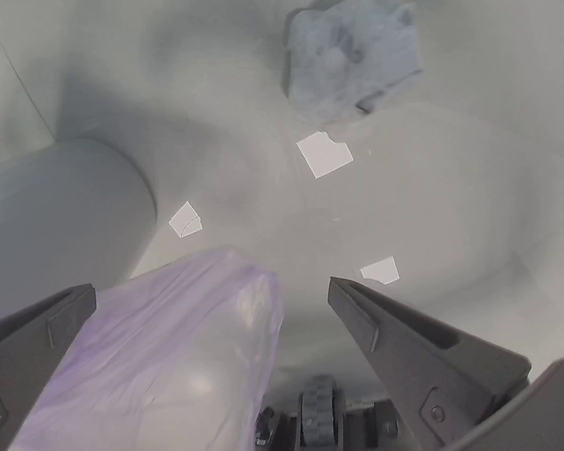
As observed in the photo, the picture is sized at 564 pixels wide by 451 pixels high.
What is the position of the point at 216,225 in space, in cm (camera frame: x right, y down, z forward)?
(-7.7, 0.1, 29.7)

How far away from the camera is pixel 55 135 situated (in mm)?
228

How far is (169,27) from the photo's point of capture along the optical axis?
171 mm

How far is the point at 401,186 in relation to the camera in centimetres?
26.6

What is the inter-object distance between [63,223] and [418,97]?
12.77 inches

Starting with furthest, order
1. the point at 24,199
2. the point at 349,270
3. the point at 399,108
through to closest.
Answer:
the point at 349,270 > the point at 399,108 > the point at 24,199

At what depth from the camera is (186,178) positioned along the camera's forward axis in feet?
0.86

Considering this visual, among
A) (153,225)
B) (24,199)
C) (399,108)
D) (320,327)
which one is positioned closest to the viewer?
(24,199)

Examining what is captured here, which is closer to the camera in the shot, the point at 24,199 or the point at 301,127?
the point at 24,199

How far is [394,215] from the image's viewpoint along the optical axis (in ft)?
0.94

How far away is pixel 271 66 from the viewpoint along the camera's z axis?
0.20 meters

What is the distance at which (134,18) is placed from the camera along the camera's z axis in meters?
0.16

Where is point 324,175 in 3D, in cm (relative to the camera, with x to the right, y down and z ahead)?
(4.4, -4.9, 25.9)

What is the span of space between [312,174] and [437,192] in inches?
5.65

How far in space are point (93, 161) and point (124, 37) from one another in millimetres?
134

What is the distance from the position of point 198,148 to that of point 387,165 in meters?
0.20

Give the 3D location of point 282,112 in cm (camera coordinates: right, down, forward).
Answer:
(0.4, -10.4, 22.3)

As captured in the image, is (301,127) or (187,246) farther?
(187,246)

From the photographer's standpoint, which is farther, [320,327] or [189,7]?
[320,327]

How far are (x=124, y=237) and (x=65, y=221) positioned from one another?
6.9 centimetres

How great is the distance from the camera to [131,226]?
22.5 cm

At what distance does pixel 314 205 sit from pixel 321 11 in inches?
7.32

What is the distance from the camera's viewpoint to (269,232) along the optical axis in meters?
0.30
